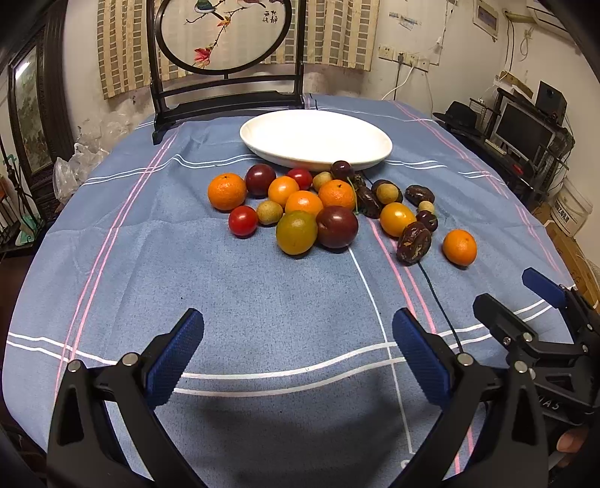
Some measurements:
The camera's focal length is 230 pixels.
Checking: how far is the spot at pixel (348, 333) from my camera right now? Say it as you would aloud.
sixteen centimetres
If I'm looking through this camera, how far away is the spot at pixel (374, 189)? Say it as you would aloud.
twenty-seven centimetres
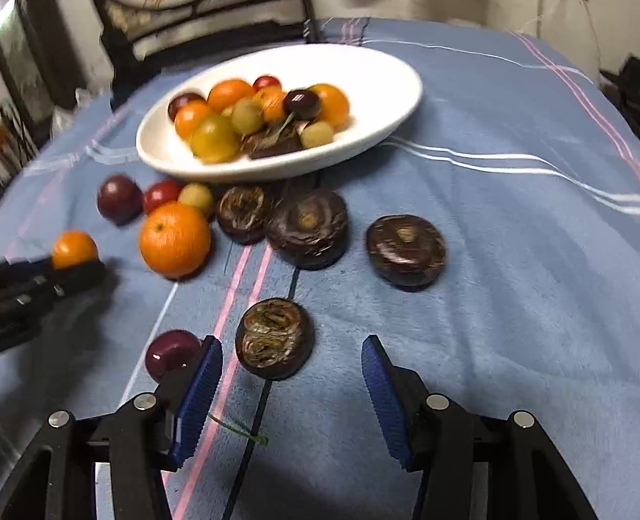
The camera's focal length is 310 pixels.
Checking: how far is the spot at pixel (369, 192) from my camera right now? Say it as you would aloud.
nineteen centimetres
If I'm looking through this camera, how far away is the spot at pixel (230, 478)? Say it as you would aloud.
ten centimetres
